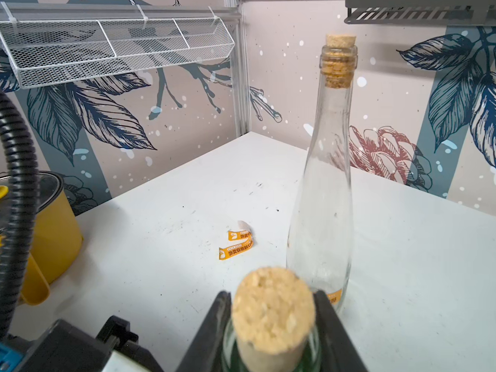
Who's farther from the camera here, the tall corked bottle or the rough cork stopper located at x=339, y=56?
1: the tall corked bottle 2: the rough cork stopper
1
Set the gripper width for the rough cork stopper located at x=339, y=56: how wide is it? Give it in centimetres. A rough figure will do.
3cm
